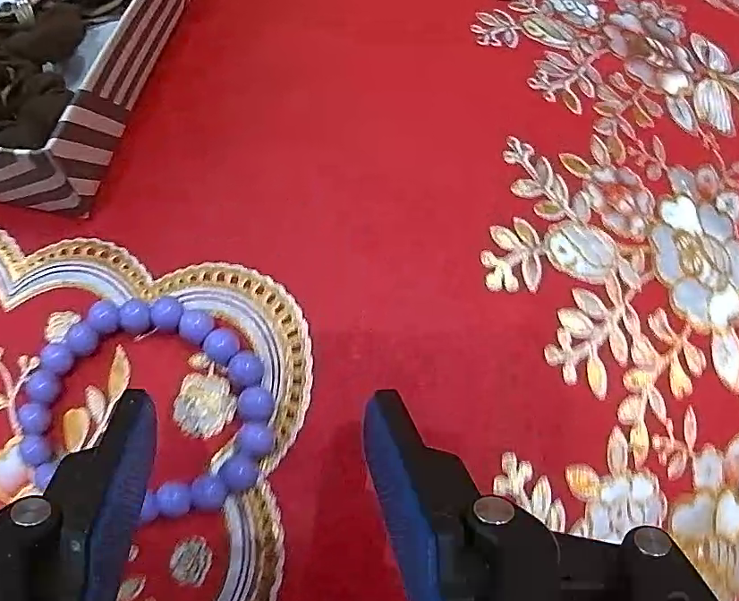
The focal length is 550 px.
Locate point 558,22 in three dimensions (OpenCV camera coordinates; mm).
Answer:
(88, -116, 210)

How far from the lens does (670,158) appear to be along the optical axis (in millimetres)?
188

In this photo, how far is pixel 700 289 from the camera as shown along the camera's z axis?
0.17m

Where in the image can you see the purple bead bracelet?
(246, 370)

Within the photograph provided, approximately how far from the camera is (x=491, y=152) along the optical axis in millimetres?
178

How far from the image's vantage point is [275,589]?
0.13m

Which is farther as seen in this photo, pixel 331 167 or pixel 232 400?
pixel 331 167

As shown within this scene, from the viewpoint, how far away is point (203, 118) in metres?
0.17

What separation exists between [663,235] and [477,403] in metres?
0.09

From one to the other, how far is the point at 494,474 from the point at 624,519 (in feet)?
0.15

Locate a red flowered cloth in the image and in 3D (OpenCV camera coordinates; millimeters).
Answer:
(426, 96), at (22, -71, 185)

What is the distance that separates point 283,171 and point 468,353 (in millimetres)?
79

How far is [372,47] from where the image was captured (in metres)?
0.19

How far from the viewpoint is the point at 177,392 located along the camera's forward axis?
5.54 inches

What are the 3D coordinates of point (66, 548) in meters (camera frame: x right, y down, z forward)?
(-0.042, 0.038, 0.066)

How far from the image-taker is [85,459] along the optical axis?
8.5 cm

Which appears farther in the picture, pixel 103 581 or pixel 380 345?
pixel 380 345

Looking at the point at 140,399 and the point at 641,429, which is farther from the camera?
the point at 641,429

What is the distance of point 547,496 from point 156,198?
0.15 metres
